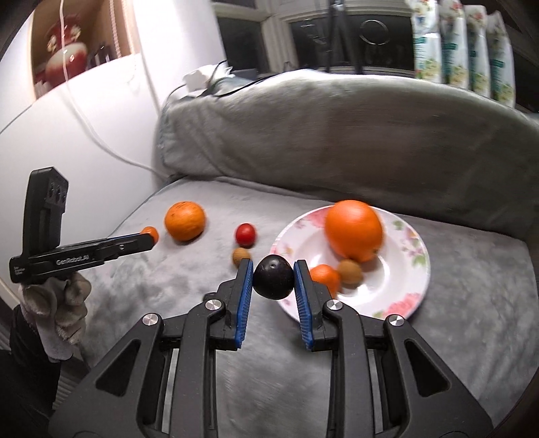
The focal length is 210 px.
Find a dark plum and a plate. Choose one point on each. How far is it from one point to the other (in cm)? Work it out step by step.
Dark plum: at (273, 277), depth ≈ 11.2 cm
Plate: at (398, 296), depth ≈ 16.5 cm
Offset across the image ≈ 13.4 cm
Depth offset = 16.5 - 11.2 = 5.3 cm
Straight-line distance = √(offset across the image² + depth offset²) = √(13.4² + 5.3²) = 14.4 cm
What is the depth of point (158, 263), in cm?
29.3
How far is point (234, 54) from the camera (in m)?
0.728
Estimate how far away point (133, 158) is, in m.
0.432
